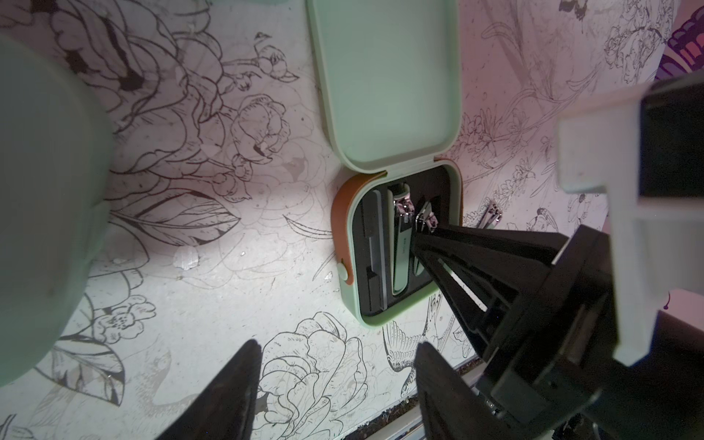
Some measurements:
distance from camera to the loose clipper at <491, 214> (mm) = 259
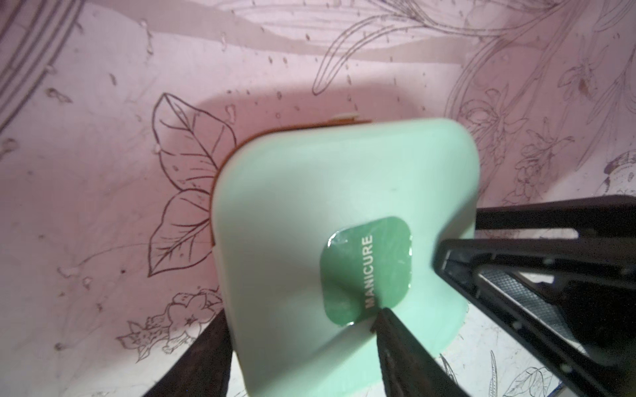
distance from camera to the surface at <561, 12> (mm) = 120
